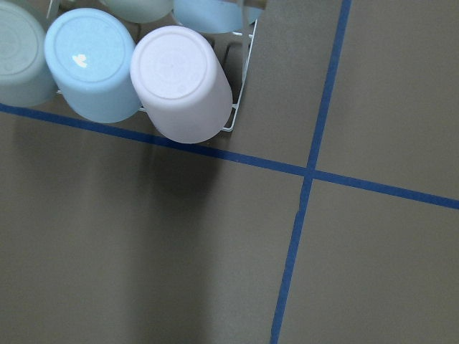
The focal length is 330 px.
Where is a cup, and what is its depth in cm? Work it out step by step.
Location: (179, 79)
Opposite edges: (143, 103), (220, 65)
Apparent size = sqrt((220 - 143)^2 + (103 - 65)^2) = 86 px
Real size: about 5.7 cm
Distance from the camera = focal length * real size / apparent size = 330 * 5.7 / 86 = 21.9 cm
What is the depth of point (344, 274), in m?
0.37
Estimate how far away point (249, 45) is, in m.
0.37
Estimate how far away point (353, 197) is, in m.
0.37
